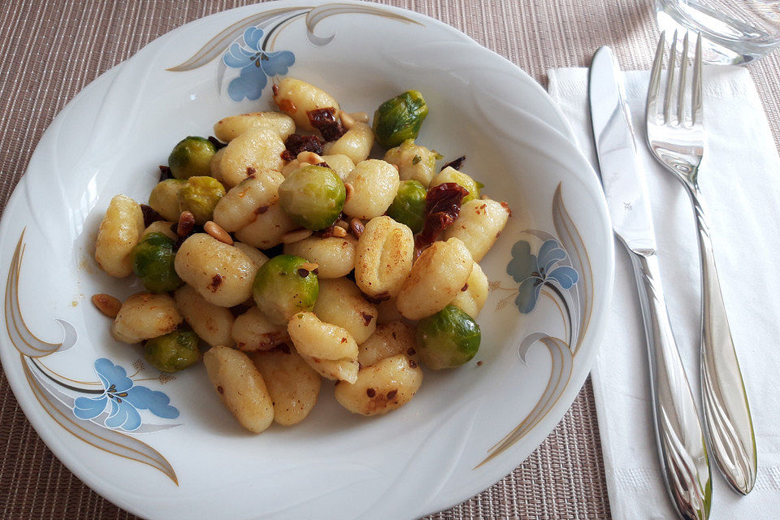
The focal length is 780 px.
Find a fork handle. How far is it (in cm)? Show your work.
Location: (723, 372)
Edges: (694, 189), (740, 491)
Apparent size = sqrt((740 - 694)^2 + (491 - 189)^2) = 305 px
Real size: about 12.2 cm
Distance from the camera = focal length * real size / apparent size = 780 * 12.2 / 305 = 31.2 cm
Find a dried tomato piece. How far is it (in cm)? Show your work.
Location: (439, 211)
Edges: (418, 249), (456, 183)
Apparent size = sqrt((456 - 418)^2 + (249 - 183)^2) = 76 px
Real size: about 3.2 cm
Distance from the camera = focal length * real size / apparent size = 780 * 3.2 / 76 = 32.8 cm
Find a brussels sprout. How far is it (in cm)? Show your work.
Location: (284, 288)
Edges: (266, 318), (302, 258)
Apparent size = sqrt((302 - 266)^2 + (318 - 258)^2) = 70 px
Real size: about 2.6 cm
Distance from the camera = focal length * real size / apparent size = 780 * 2.6 / 70 = 29.0 cm
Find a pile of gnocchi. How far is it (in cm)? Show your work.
Location: (303, 257)
Edges: (92, 299), (498, 234)
Apparent size = sqrt((498 - 92)^2 + (299 - 234)^2) = 411 px
Real size: about 16.0 cm
Distance from the camera = focal length * real size / apparent size = 780 * 16.0 / 411 = 30.4 cm
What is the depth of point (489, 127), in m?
0.350
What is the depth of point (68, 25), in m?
0.437
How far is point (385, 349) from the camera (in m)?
0.300
